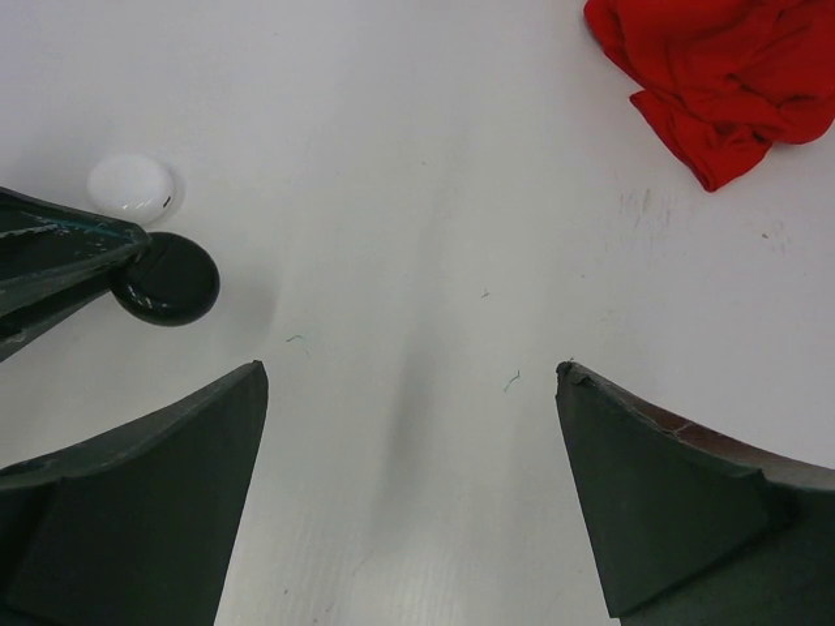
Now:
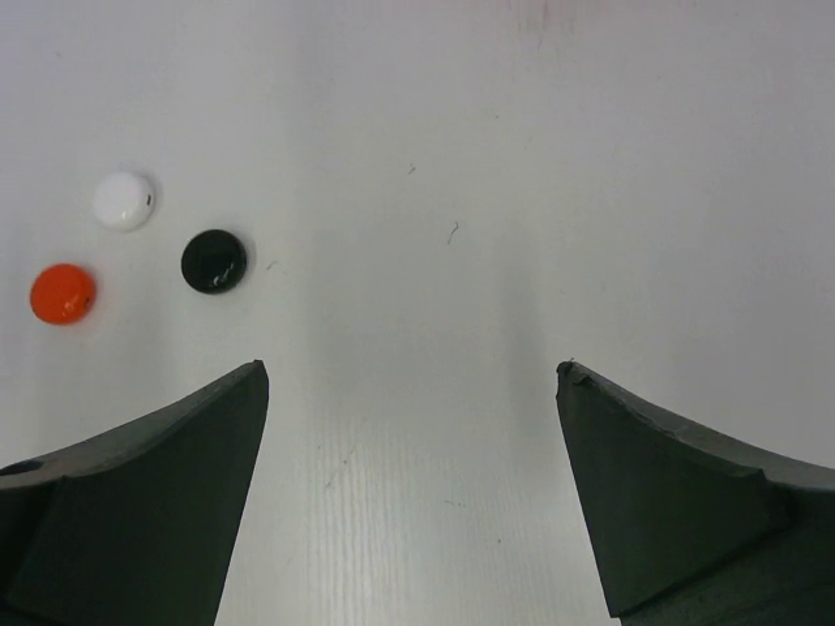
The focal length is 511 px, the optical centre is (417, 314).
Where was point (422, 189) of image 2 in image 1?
[489, 319]
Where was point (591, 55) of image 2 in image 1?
[680, 254]
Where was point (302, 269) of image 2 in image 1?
[329, 357]
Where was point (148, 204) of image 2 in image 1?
[164, 206]
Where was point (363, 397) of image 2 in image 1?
[360, 541]
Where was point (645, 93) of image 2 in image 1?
[721, 311]
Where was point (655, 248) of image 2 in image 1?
hidden
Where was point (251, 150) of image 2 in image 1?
[309, 197]
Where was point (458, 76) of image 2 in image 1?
[553, 218]
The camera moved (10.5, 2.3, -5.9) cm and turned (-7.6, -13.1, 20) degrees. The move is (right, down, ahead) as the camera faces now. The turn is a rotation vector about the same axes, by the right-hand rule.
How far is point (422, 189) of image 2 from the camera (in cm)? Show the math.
Match in image 1: (489, 319)
Lens distortion: small
Corrected for the turn = (489, 319) rotated by (7.6, 13.1, -20) degrees = (598, 202)
Disparity in x = 598 - 422 = 176 px
Pixels from centre = 598 - 417 = 181 px
Depth = (focal length * move right - pixels from centre * move ahead) / disparity = (511 * 10.5 - 181 * (-5.9)) / 176 = (5365.5 - (-1067.9)) / 176 = 6433.4 / 176 = 36.6 cm
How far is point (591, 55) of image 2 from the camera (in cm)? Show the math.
Match in image 1: (680, 254)
Lens distortion: small
Corrected for the turn = (680, 254) rotated by (7.6, 13.1, -20) degrees = (804, 41)
Disparity in x = 804 - 591 = 213 px
Pixels from centre = 804 - 417 = 387 px
Depth = (focal length * move right - pixels from centre * move ahead) / disparity = (511 * 10.5 - 387 * (-5.9)) / 213 = (5365.5 - (-2283.3)) / 213 = 7648.8 / 213 = 35.9 cm
